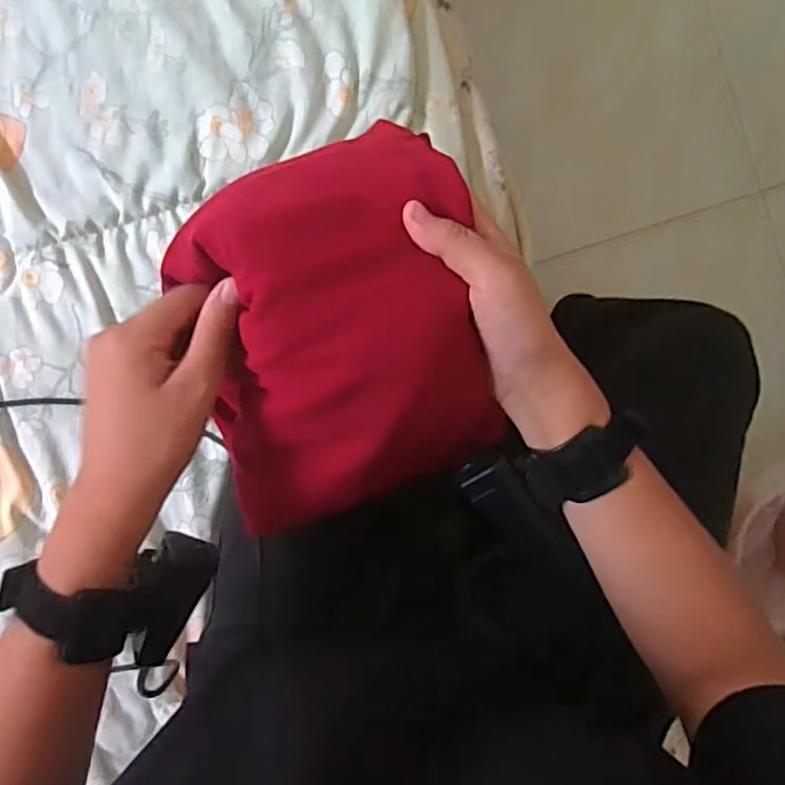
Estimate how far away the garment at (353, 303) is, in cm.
35.7
